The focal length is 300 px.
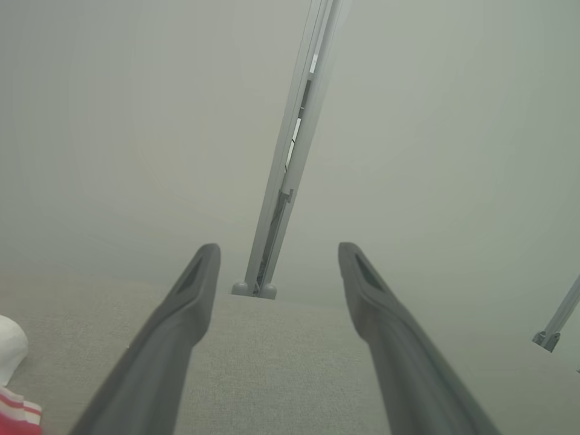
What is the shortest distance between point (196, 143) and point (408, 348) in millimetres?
635

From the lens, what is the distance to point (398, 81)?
2.174 feet

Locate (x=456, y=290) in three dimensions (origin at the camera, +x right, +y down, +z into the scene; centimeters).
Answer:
(48.5, 21.4, 86.3)

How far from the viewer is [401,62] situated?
652 millimetres

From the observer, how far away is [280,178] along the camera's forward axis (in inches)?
26.96

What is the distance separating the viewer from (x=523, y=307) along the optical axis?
922 mm

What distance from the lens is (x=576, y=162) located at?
0.79 m

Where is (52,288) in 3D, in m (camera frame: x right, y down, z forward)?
(-0.308, 0.092, 0.370)

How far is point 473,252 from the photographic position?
0.83 meters

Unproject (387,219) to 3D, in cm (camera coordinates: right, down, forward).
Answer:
(24.8, 0.4, 76.2)

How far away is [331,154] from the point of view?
27.24 inches

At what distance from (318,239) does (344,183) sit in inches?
6.02

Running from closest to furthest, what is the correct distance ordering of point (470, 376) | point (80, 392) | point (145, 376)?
1. point (145, 376)
2. point (80, 392)
3. point (470, 376)

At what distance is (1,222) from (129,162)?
314 millimetres

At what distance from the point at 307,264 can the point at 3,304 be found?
0.59 metres

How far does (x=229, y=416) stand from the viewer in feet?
0.83

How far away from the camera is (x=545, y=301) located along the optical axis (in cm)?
92.8

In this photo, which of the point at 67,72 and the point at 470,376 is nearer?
the point at 470,376

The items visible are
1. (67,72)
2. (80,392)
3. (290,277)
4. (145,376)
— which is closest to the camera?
(145,376)

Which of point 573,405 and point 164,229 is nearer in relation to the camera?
point 573,405

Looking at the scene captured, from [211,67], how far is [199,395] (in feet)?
1.86

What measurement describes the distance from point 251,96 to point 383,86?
0.29m
